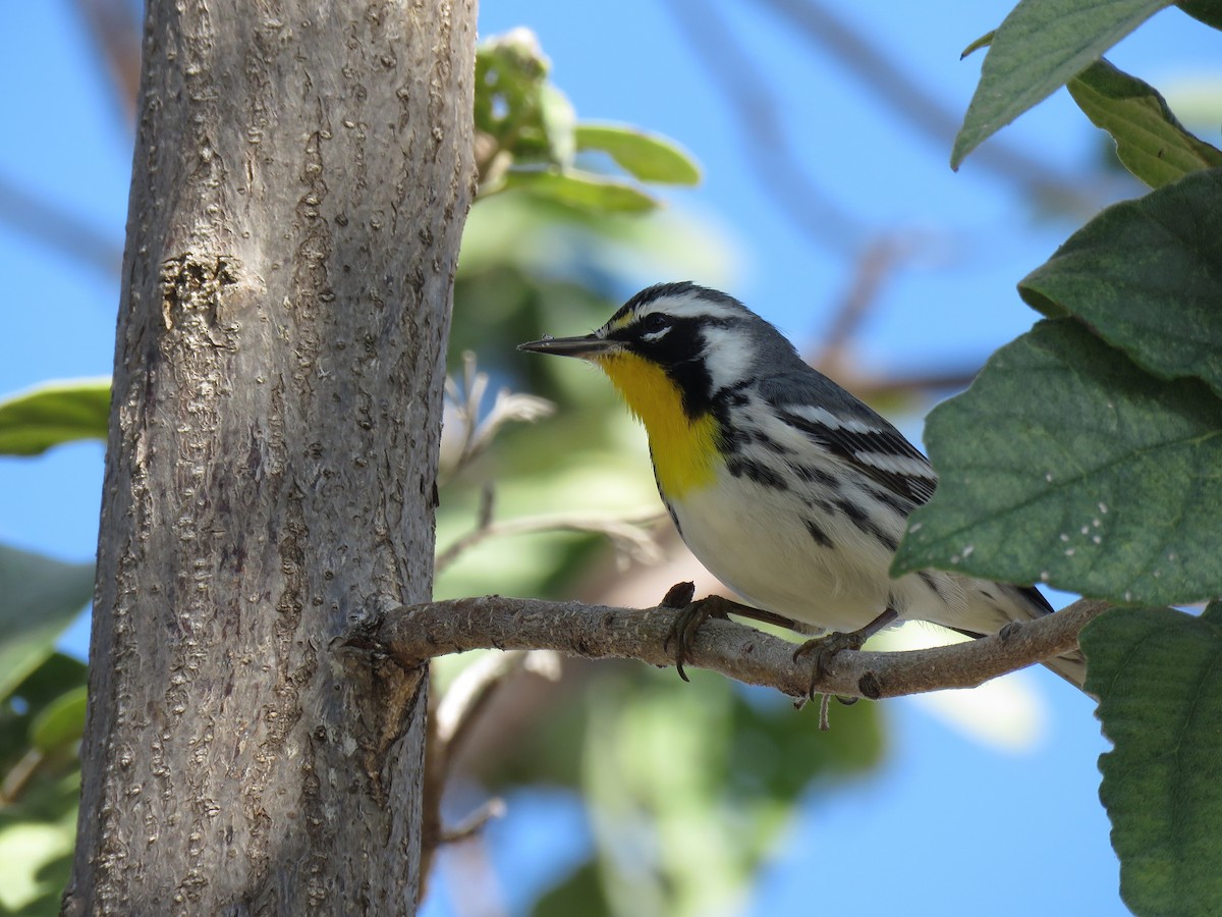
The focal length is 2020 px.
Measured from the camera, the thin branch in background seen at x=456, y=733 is 39 cm away.
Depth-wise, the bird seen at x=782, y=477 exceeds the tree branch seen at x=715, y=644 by 10 cm.
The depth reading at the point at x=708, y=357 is 49 cm.
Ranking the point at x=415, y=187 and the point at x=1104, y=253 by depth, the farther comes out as the point at x=415, y=187.
